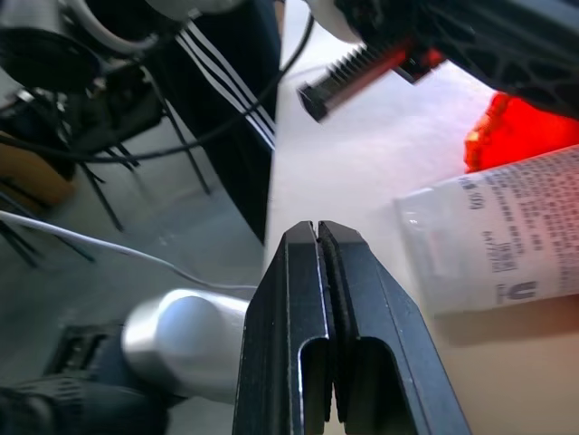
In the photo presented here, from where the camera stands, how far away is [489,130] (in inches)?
5.21

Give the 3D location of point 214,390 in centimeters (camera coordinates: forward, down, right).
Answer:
(30.5, 14.8, -6.0)

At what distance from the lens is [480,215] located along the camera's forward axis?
114 millimetres

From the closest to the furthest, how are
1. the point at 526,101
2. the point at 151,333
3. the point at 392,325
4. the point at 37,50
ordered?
the point at 392,325 → the point at 526,101 → the point at 37,50 → the point at 151,333

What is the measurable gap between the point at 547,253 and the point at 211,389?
0.277 m

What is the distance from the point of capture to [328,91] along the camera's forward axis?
12.3 cm

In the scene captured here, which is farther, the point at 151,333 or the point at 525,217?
the point at 151,333

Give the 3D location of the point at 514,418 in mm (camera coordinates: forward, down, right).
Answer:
(100, 57, 65)

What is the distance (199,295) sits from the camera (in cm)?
32.7

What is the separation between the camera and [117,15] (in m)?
0.225

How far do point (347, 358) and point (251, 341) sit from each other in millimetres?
17

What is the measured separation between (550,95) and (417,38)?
0.045 meters

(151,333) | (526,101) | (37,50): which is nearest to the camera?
(526,101)

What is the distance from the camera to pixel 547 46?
81mm

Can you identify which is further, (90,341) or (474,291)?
(90,341)

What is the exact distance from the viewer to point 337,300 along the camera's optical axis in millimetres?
66

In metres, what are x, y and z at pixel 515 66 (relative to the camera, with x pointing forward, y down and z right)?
(0.090, -0.038, 0.058)

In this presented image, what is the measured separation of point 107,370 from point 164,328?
0.049m

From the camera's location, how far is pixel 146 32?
23.7cm

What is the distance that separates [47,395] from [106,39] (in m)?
0.216

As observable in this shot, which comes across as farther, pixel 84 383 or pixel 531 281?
pixel 84 383

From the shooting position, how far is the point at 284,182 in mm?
222

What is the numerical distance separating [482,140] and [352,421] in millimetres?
114
